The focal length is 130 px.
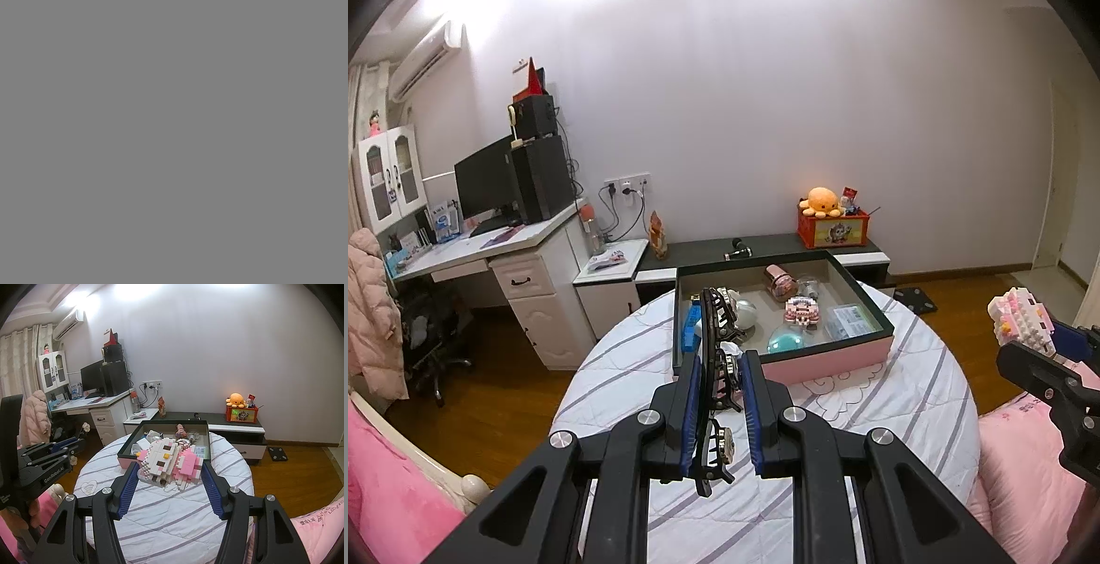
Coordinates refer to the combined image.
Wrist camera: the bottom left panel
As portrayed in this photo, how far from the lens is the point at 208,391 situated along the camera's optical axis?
134.7 cm

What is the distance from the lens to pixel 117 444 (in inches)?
20.52

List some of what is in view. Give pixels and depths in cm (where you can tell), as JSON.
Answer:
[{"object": "pink coat", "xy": [36, 417]}, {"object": "low dark cabinet", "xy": [236, 426], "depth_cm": 114.3}, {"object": "white striped cloth", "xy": [172, 516], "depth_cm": 25.0}, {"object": "box", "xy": [124, 463], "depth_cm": 38.8}]

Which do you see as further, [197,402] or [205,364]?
[197,402]

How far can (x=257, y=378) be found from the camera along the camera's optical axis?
110.7 centimetres

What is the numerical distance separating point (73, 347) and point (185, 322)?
6.061 ft

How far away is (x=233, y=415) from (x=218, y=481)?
126.9cm

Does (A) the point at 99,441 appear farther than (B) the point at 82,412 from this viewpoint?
Yes

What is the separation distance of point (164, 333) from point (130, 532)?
5.115 feet

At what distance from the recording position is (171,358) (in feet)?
4.152

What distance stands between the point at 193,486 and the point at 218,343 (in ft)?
4.374

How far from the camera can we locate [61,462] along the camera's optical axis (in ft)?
0.362

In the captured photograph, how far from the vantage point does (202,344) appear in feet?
3.635

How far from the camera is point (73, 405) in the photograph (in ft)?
4.595

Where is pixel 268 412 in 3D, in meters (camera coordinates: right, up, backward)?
(1.165, 0.226, -1.231)

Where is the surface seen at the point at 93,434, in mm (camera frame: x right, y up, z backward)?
(-1411, -55, -2178)

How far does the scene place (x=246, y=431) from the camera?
1.063 metres

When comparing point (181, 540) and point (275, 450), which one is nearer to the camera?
point (181, 540)
